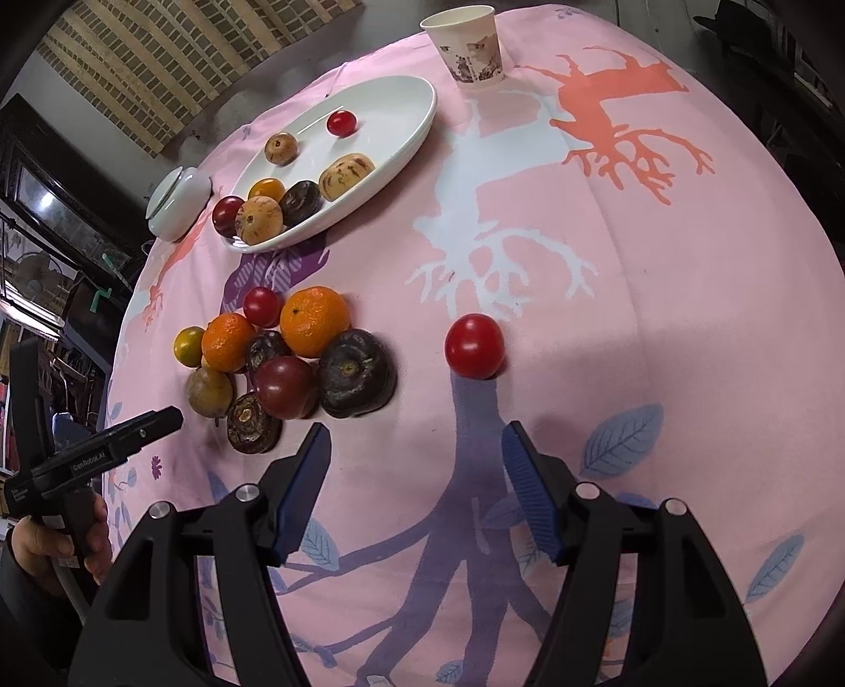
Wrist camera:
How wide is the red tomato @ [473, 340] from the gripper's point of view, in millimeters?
roughly 28 millimeters
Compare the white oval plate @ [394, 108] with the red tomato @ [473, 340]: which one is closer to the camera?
The red tomato is closer to the camera.
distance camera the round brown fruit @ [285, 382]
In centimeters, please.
Its depth is about 17.3 centimeters.
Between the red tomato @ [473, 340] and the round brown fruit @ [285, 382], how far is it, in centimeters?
That's roughly 10.7 centimeters.
